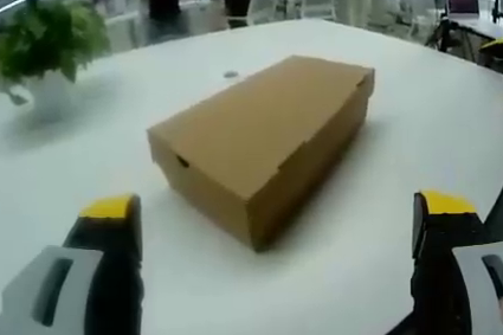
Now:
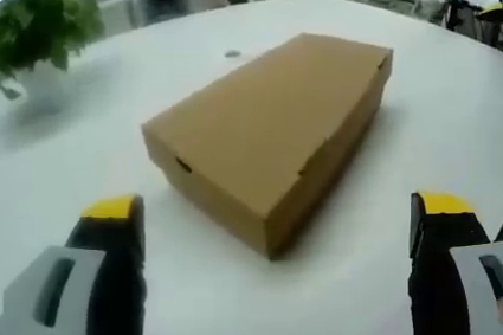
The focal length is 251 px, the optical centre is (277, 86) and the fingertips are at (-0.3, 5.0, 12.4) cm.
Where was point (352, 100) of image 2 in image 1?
[330, 110]
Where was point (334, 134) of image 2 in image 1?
[313, 138]
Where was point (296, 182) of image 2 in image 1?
[275, 175]
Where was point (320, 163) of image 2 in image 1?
[299, 162]
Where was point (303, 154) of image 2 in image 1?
[283, 153]
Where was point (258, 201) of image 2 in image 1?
[243, 190]
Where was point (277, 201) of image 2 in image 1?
[258, 189]
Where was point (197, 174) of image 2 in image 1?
[193, 168]
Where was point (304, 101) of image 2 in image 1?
[291, 110]
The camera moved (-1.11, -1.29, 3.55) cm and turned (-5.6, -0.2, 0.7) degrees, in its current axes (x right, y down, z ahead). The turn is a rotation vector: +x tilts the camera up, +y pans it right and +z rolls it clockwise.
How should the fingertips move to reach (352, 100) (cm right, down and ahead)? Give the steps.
Match in image 1: (330, 110)
Lens distortion: too large to triangulate
Depth by eye ≈ 23.3 cm
Right of the camera = (x - centre x) * depth / focal length = (352 - 277) * 23.3 / 251 = 7.0 cm
Down from the camera = (y - centre y) * depth / focal length = (100 - 86) * 23.3 / 251 = 1.3 cm
From the fingertips = (right, down, depth) - fingertips = (7.0, 1.3, 23.3) - (-0.3, 5.0, 12.4) = (7.3, -3.7, 10.9) cm
Between the fingers? no
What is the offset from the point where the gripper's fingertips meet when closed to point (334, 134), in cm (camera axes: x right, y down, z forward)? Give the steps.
Match in image 1: (313, 138)
Lens distortion: small
Without the rotation = (313, 138) rotated by (5.6, 0.2, -0.7) degrees = (314, 112)
Parallax in y = 112 - 134 = -22 px
Pixels from centre = 112 - 86 = 26 px
Depth = (focal length * move down - pixels from centre * move ahead) / parallax = (251 * (-1.29) - 26 * 3.55) / (-22) = (-323.79 - 92.3) / (-22) = -416.09 / (-22) = 18.9 cm
Right of the camera = (x - centre x) * depth / focal length = (334 - 277) * 18.9 / 251 = 4.3 cm
Down from the camera = (y - centre y) * depth / focal length = (134 - 86) * 18.9 / 251 = 3.6 cm
From the fingertips = (right, down, depth) - fingertips = (4.3, 3.6, 18.9) - (-0.3, 5.0, 12.4) = (4.6, -1.4, 6.5) cm
Between the fingers? no
